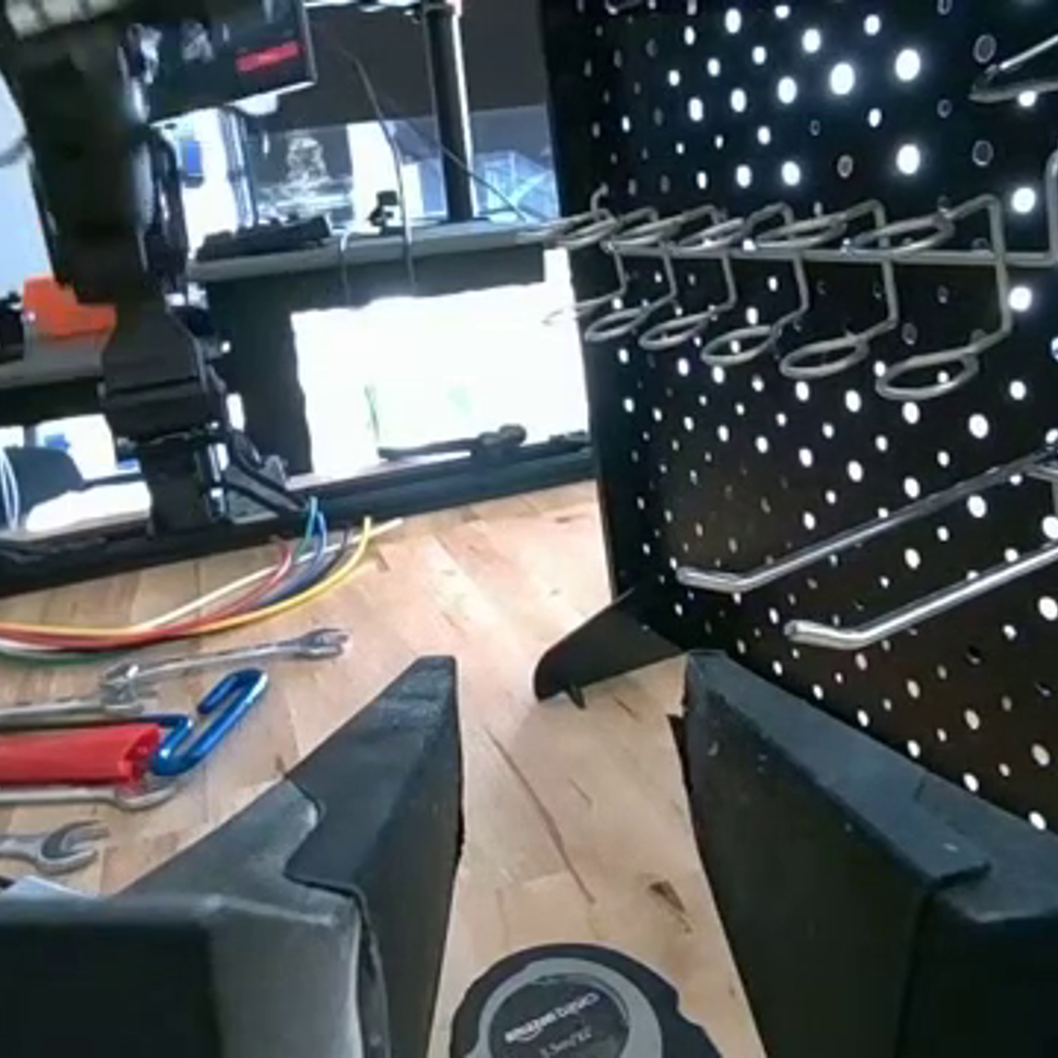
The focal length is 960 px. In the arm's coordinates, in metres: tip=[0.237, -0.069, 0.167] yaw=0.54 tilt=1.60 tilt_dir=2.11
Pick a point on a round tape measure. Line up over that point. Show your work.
Round tape measure: pixel (559, 1012)
Where the gripper would land: below the picture
Gap right in the picture ≈ -0.005 m
Gap up in the picture ≈ 0.101 m
Picture right, in the arm's axes = (cos(yaw), sin(yaw)) = (cos(0.54), sin(0.54)) = (0.858, 0.514)
Picture up, in the arm's axes = (-sin(yaw), cos(yaw)) = (-0.514, 0.858)
Move = gap right × picture right + gap up × picture up = -0.005 × (0.858, 0.514) + 0.101 × (-0.514, 0.858) = (-0.056, 0.084) m
New position = tip + move = (0.237, -0.069) + (-0.056, 0.084) = (0.181, 0.015) m
Distance to move = √((-0.056)² + 0.084²) = 0.101 m
Already lined up (within 0.02 m)? 0.101 ≥ 0.02, so no
